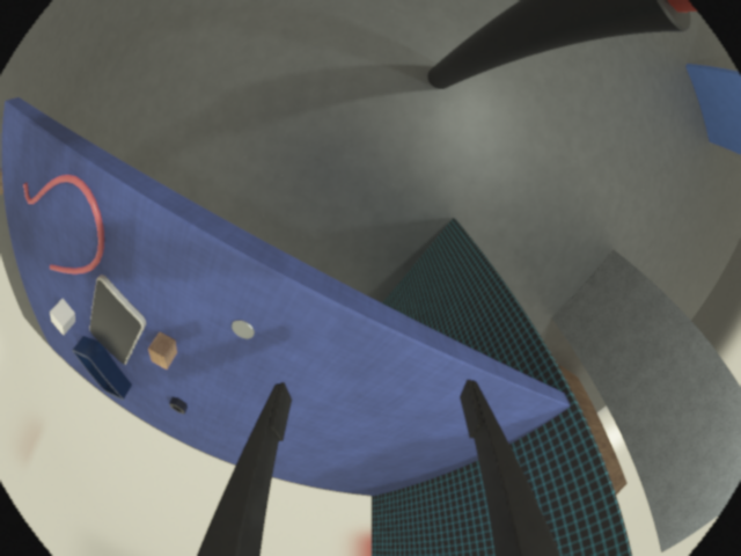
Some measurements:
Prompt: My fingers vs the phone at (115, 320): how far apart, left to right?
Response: Maybe 287 millimetres left.

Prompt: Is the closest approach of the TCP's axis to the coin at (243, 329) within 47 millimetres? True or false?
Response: False.

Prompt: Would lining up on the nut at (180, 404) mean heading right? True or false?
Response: False.

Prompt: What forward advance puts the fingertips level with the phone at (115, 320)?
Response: That'd be 75 millimetres.

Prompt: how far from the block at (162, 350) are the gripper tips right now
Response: About 225 millimetres.

